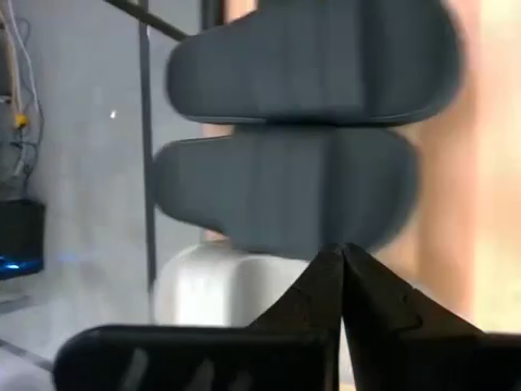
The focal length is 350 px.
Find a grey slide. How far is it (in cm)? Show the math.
Pixel: (296, 190)
Edges: (282, 255), (286, 126)
Span in pixels = sqrt((286 - 282)^2 + (255 - 126)^2) = 129 px
Physical span ≈ 8.5 cm
Depth = focal length * physical span / span in pixels = 350 * 8.5 / 129 = 23.1 cm
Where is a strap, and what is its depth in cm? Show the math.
Pixel: (277, 153)
Edges: (272, 252), (282, 128)
Span in pixels = sqrt((282 - 272)^2 + (252 - 128)^2) = 124 px
Physical span ≈ 8.2 cm
Depth = focal length * physical span / span in pixels = 350 * 8.2 / 124 = 23.1 cm
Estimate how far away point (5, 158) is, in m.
2.434
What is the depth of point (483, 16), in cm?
25.0
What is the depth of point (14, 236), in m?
2.154
